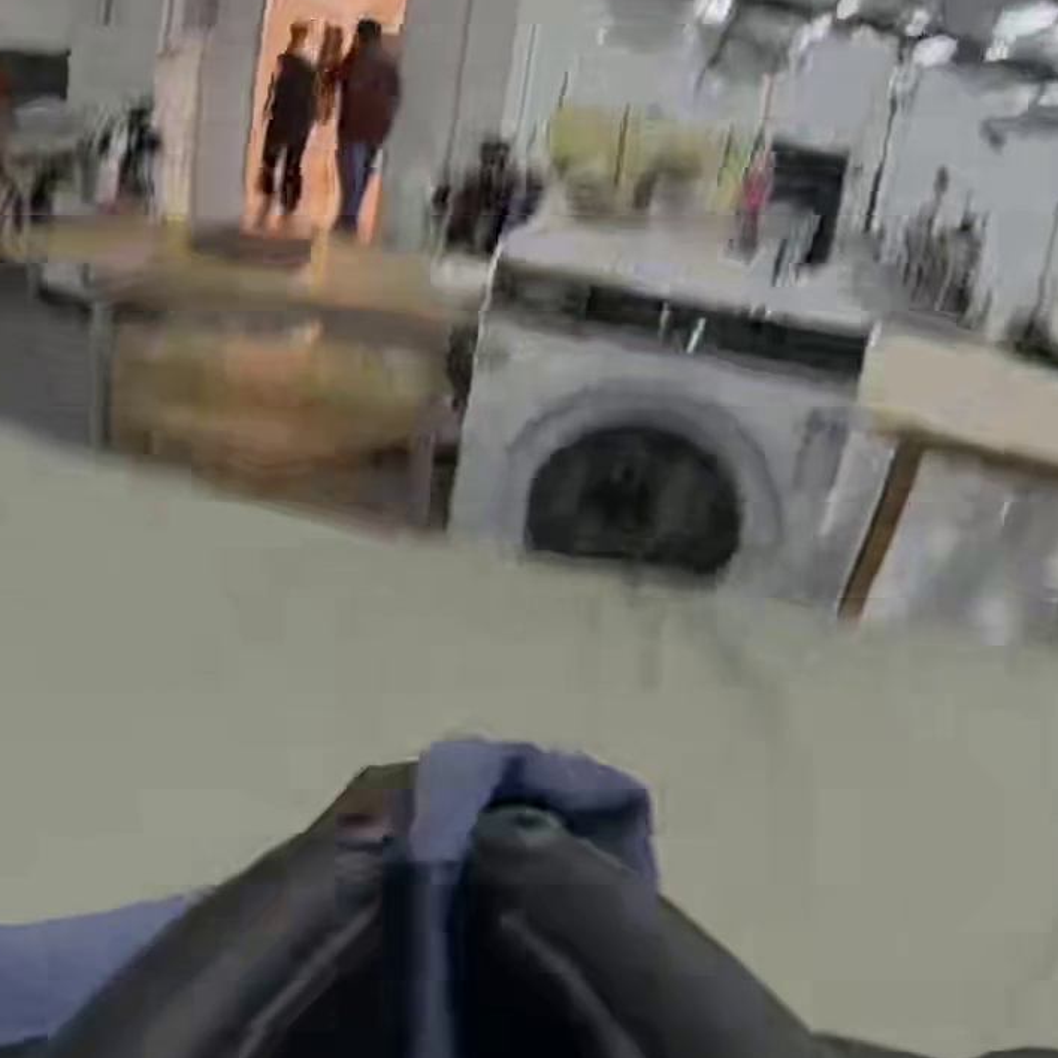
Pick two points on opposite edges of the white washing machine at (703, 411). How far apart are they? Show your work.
Actual span ≈ 59.7 cm
Opposite edges: (475, 369), (862, 441)
Apparent span = √((862 − 475)² + (441 − 369)²) = 394 px
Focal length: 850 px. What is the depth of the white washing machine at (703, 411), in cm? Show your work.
Depth = focal length × actual span / apparent span = 850 × 59.7 / 394 = 128.8 cm
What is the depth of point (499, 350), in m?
1.255
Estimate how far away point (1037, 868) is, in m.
0.499
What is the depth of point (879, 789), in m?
0.597
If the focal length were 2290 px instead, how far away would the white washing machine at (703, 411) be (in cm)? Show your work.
Depth = focal length × actual span / apparent span = 2290 × 59.7 / 394 = 347.0 cm
